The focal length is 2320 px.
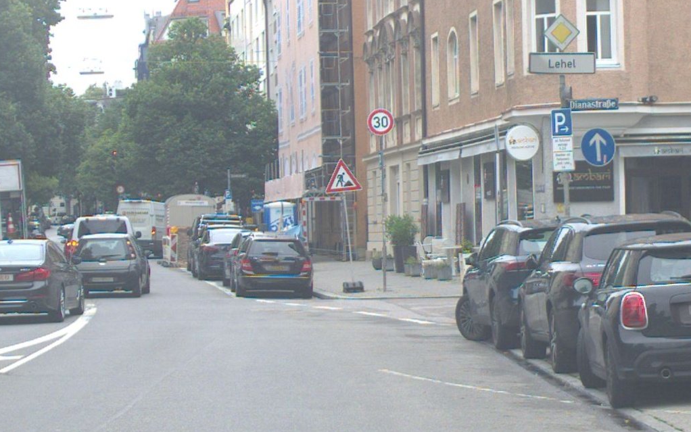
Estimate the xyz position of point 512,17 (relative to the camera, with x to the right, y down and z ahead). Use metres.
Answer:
(4.17, -4.92, 58.12)

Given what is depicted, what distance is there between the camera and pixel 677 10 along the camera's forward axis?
170ft

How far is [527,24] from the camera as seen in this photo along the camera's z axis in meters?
53.4

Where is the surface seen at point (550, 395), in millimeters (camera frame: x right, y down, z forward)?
(1939, 1681, 21856)

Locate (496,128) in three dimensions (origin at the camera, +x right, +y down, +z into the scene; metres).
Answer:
(3.91, -2.25, 59.96)

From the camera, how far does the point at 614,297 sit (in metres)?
21.3

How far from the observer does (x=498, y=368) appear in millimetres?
26516

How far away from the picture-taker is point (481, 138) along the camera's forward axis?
63444 mm

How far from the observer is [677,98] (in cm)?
5190

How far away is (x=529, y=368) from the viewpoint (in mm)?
26425

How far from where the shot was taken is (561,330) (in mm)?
25630

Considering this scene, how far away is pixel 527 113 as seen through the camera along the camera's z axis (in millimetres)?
56465
